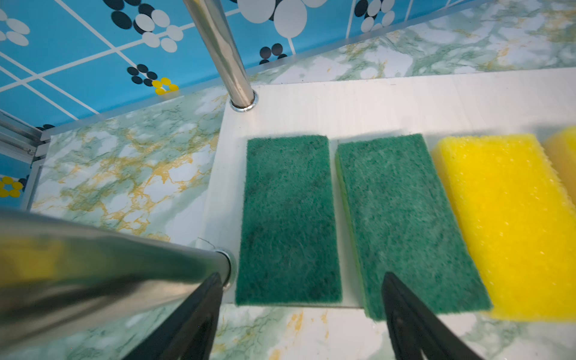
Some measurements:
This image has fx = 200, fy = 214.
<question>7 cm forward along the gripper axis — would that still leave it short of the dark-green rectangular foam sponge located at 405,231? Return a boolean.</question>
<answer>false</answer>
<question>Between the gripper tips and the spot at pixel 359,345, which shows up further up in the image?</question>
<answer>the gripper tips</answer>
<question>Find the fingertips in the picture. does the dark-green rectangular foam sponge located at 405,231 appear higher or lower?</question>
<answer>higher</answer>
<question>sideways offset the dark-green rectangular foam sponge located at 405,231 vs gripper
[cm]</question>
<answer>7.1 cm to the right</answer>
